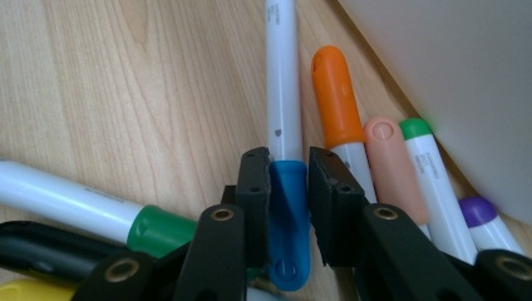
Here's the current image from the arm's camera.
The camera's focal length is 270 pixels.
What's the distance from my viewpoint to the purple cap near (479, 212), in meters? approximately 0.11 m
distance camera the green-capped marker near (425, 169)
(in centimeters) approximately 11 cm
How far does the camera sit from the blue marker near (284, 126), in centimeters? approximately 10 cm
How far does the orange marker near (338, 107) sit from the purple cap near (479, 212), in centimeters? approximately 7 cm
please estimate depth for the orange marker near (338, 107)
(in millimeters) approximately 114 mm
